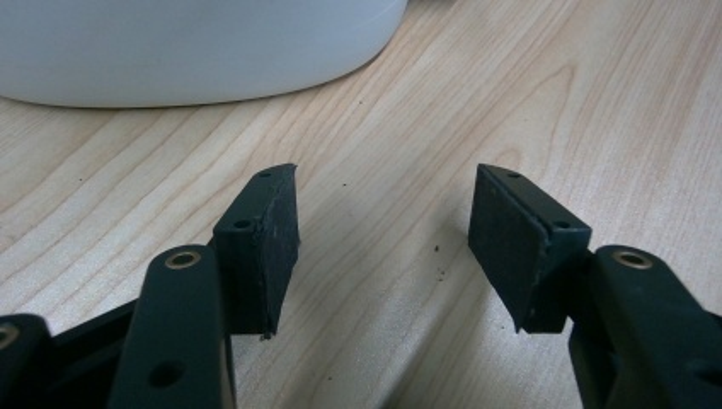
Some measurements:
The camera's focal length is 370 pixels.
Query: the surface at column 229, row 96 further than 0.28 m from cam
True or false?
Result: False.
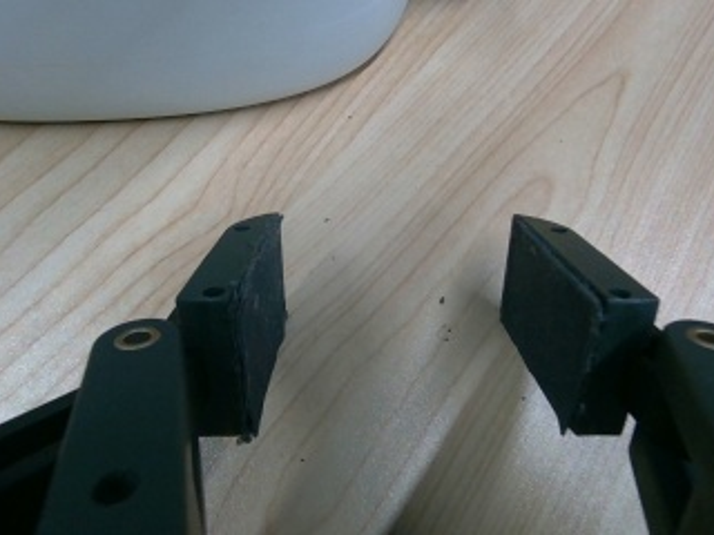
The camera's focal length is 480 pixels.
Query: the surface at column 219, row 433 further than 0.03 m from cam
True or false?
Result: True.
